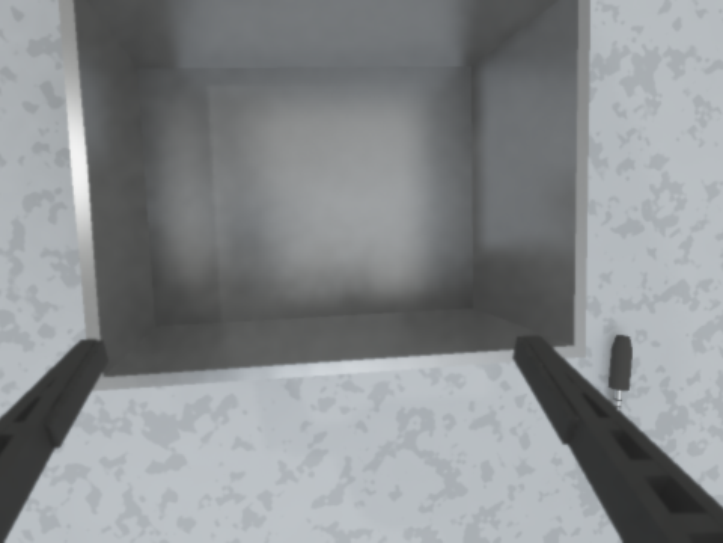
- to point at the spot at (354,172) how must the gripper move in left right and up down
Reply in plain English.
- Translate 2.2 centimeters right and 1.1 centimeters up.
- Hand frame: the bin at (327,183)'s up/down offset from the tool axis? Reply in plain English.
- Just 0.7 centimeters up.
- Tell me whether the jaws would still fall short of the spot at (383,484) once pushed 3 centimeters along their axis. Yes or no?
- yes
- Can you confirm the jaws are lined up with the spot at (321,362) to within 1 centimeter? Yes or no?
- no
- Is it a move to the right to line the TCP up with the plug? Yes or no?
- yes
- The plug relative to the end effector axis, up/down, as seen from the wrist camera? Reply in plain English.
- Go 8.1 centimeters down.
